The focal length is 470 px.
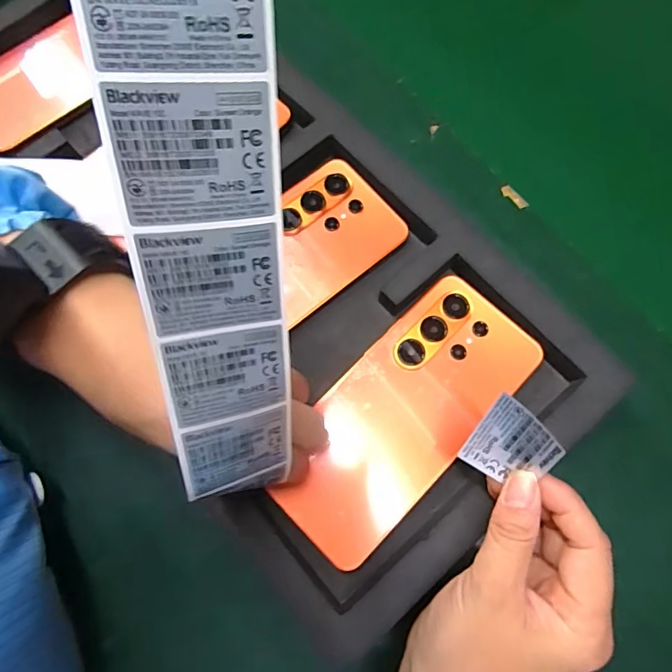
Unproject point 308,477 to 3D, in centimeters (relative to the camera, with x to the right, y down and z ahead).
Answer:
(-1.6, 8.0, 26.7)

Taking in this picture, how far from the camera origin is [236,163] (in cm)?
12.5

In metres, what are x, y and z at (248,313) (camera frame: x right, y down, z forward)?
(-0.029, -0.007, 0.155)

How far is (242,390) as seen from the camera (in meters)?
0.170

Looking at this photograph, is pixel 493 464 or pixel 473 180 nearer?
pixel 493 464

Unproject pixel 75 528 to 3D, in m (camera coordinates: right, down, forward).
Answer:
(-0.156, 0.115, 0.282)

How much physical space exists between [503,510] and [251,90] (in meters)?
0.192

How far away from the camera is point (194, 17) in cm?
10.5

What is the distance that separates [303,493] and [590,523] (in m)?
0.142

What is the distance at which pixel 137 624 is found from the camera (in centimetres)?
26.9

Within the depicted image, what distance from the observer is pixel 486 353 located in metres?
0.280

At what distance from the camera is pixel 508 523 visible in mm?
206

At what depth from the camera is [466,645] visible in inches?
7.59

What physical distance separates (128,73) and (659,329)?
32.4cm

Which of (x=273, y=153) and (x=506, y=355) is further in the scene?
(x=506, y=355)

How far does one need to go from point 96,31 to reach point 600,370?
269 mm

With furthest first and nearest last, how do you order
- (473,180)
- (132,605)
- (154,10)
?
1. (473,180)
2. (132,605)
3. (154,10)

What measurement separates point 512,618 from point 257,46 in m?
0.217

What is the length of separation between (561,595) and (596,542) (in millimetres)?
27

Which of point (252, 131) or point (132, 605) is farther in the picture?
point (132, 605)

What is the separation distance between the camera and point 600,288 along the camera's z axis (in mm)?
313

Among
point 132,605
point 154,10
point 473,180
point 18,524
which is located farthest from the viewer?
point 473,180

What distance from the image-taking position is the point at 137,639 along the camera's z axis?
0.267 m
